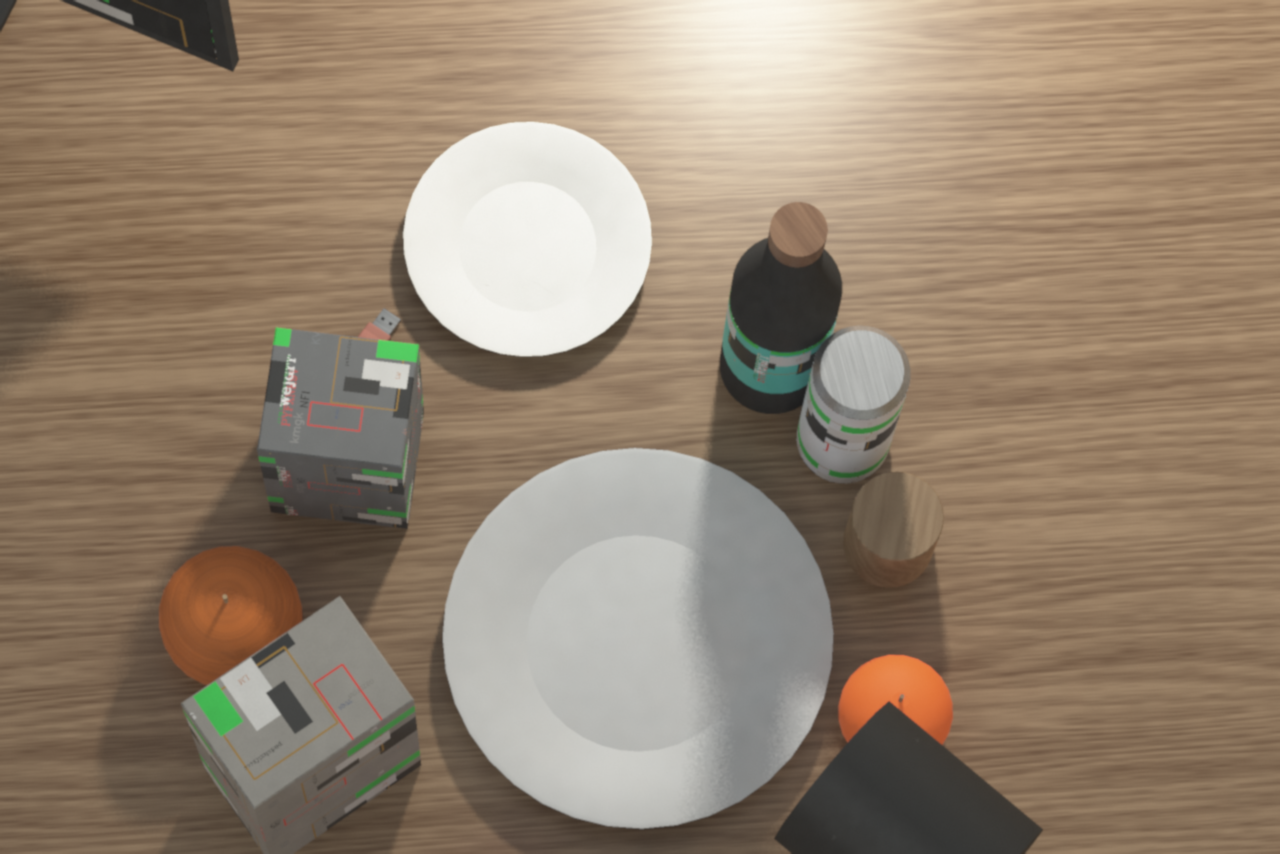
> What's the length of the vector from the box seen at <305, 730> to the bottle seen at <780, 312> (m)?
0.34 m
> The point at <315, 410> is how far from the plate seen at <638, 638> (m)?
0.23 m
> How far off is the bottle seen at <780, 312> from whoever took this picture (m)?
2.11 m
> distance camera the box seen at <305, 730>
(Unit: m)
2.04 m
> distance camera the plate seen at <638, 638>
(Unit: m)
2.22 m
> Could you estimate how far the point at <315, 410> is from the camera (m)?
2.13 m
